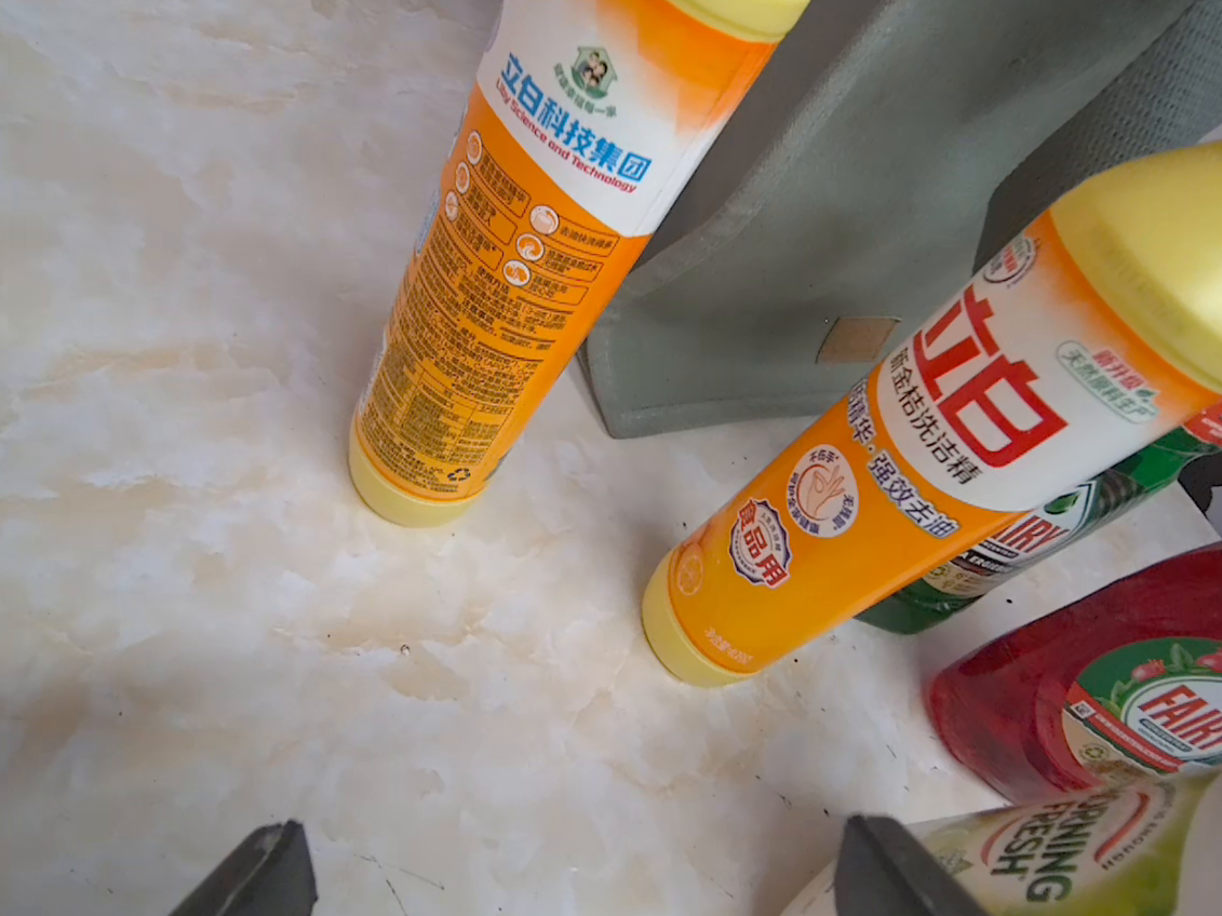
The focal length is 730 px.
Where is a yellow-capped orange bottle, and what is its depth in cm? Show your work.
Position in the image: (1140, 305)
Edge pixels: (1002, 250), (1122, 456)
Apparent size = sqrt((1122 - 1002)^2 + (456 - 250)^2) = 238 px
Actual size: about 5.0 cm
Depth = focal length * actual size / apparent size = 730 * 5.0 / 238 = 15.3 cm
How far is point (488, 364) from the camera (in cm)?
19.4
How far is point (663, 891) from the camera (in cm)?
23.6
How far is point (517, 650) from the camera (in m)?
0.257
